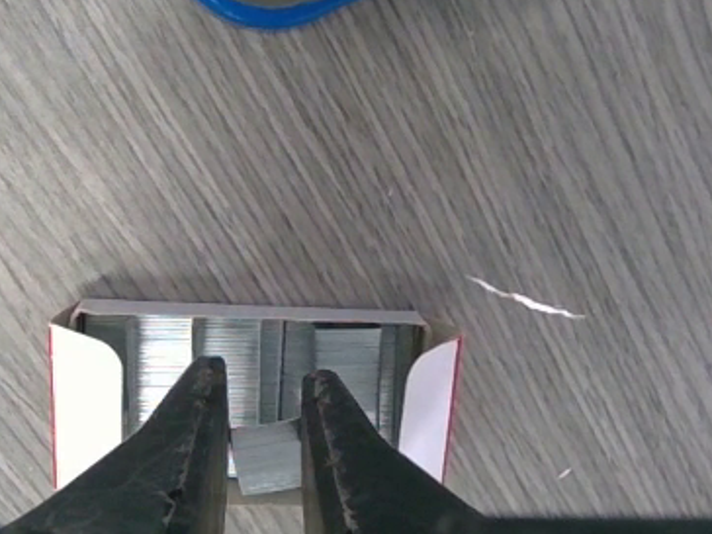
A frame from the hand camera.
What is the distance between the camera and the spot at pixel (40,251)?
15.7 cm
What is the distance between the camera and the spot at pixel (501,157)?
16.3 cm
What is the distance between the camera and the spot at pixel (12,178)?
15.2 cm
